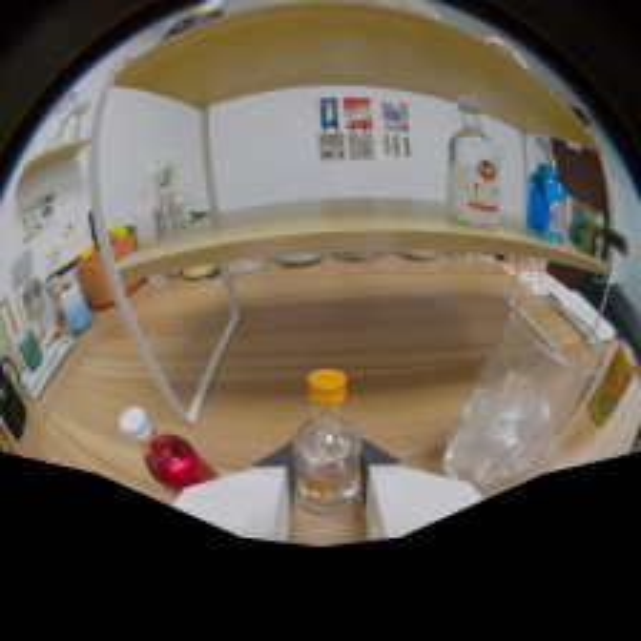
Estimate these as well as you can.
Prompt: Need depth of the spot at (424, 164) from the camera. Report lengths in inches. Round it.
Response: 61

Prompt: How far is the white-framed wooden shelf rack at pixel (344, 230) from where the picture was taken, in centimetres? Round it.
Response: 11

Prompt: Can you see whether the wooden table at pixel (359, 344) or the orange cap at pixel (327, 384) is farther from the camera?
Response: wooden table

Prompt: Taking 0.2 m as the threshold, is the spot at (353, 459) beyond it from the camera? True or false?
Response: false

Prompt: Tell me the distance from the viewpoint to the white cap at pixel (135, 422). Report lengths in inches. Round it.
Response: 4

